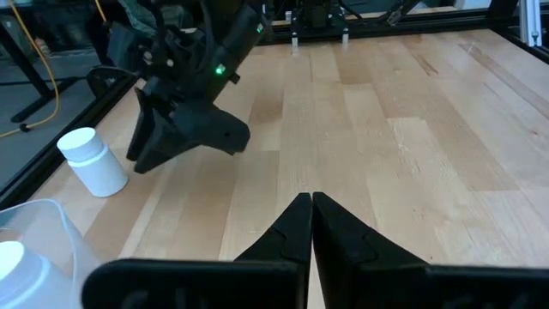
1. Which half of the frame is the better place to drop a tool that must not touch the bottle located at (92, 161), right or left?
right
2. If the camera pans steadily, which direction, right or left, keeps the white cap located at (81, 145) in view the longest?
left
